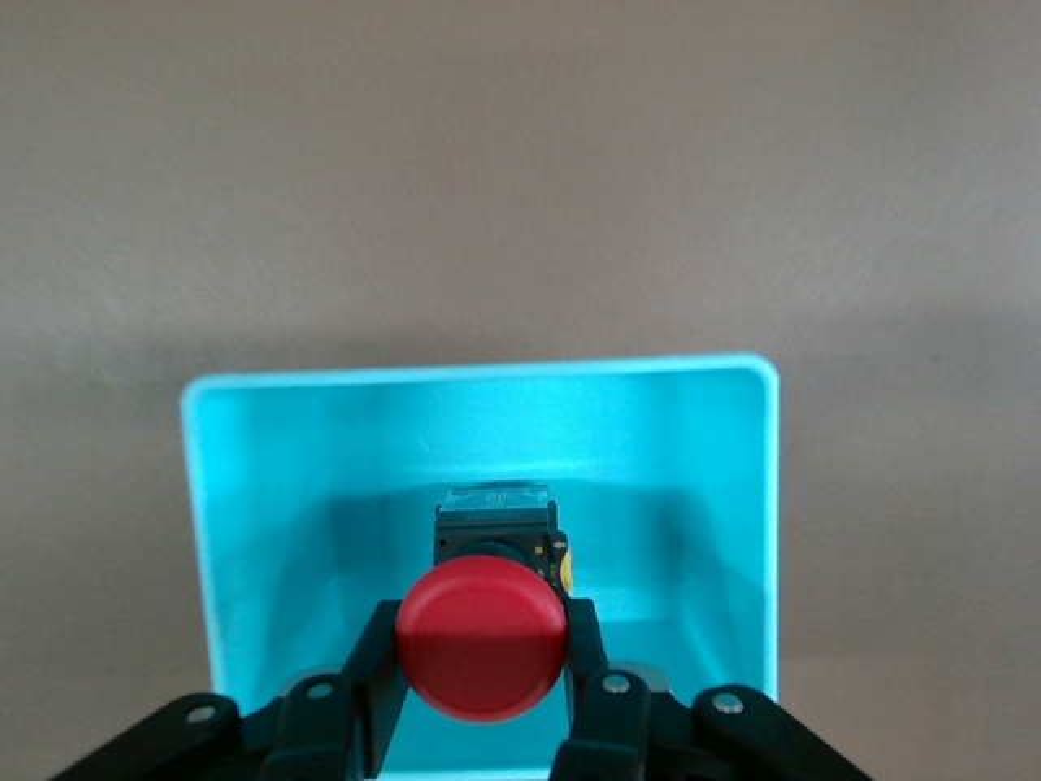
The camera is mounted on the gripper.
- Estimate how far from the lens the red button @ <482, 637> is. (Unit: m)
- 0.134 m.
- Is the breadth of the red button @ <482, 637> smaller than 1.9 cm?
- No.
